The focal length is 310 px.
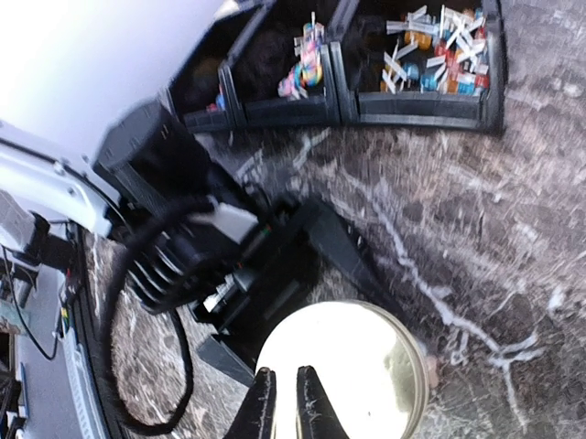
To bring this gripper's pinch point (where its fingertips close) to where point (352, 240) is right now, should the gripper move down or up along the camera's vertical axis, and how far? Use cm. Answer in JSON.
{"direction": "up", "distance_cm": 4.2}

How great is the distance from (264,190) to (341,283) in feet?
0.41

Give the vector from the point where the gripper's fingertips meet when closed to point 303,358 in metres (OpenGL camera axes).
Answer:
(0.009, -0.015, -0.048)

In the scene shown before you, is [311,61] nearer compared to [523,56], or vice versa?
[523,56]

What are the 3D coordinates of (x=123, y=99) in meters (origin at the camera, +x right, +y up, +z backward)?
(-0.366, 0.275, -0.613)

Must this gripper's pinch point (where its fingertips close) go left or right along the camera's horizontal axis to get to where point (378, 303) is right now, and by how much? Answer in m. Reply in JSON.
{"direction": "right", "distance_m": 0.048}

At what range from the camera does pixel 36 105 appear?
1.629 feet

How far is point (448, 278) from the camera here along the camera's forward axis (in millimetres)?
177

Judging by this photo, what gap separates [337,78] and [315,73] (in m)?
0.11

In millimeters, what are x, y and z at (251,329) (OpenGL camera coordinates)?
(-23, -77, -211)

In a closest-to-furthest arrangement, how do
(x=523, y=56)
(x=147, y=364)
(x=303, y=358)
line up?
(x=303, y=358) → (x=523, y=56) → (x=147, y=364)

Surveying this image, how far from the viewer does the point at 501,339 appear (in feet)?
0.47

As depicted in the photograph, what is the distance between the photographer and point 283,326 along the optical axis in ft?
0.50

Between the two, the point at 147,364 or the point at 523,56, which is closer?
the point at 523,56

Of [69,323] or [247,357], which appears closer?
[247,357]

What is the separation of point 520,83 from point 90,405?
606 mm

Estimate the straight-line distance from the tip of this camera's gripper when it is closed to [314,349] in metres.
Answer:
0.05

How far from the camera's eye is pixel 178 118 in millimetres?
369

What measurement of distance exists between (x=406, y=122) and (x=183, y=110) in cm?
28.9

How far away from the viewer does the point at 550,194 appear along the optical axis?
0.504 ft

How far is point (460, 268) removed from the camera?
0.575 feet

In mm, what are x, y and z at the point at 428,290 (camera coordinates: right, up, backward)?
(91, -45, -182)

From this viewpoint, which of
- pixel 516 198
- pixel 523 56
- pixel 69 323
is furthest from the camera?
pixel 69 323

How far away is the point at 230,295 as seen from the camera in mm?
192

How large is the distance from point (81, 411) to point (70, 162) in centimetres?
36.2

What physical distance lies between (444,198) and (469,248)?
4.0 centimetres

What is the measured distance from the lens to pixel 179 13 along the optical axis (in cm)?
57.5
